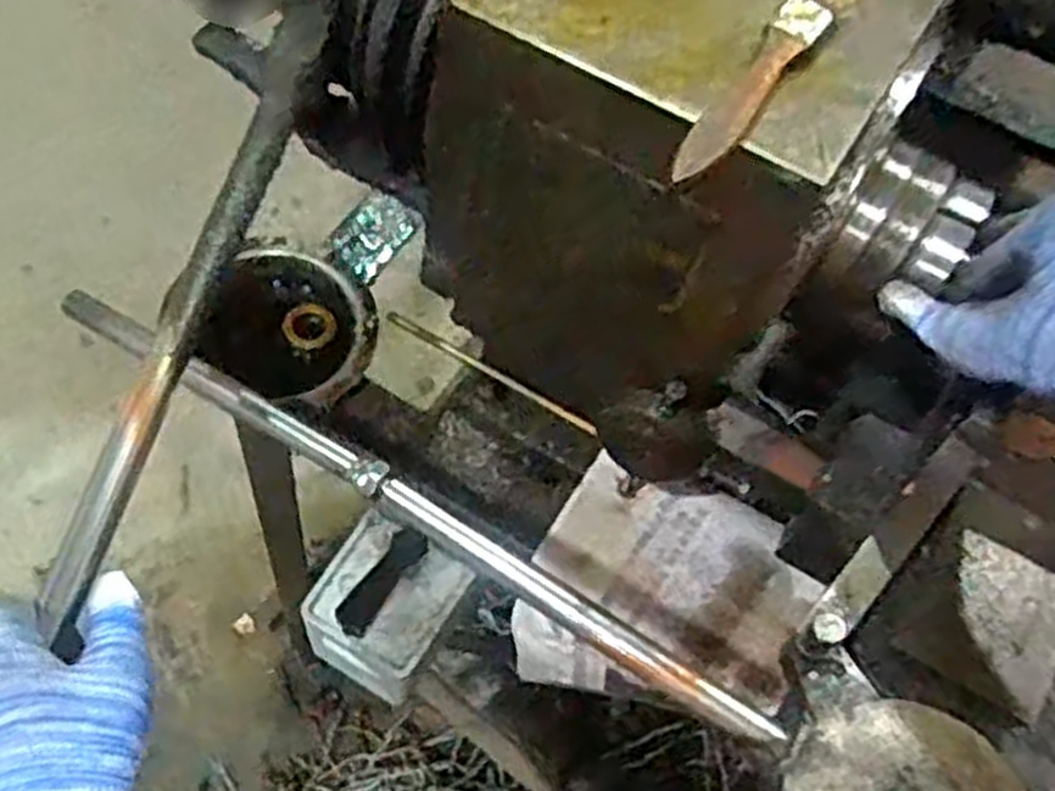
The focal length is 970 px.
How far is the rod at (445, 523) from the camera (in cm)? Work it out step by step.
Edge pixels: (72, 291), (782, 747)
Real size ≈ 40.9 cm
Size in the image = √((782 − 72)² + (747 − 291)²) = 844 px
Distance from the camera = focal length × real size ÷ size in the image = 970 × 40.9 ÷ 844 = 47.0 cm
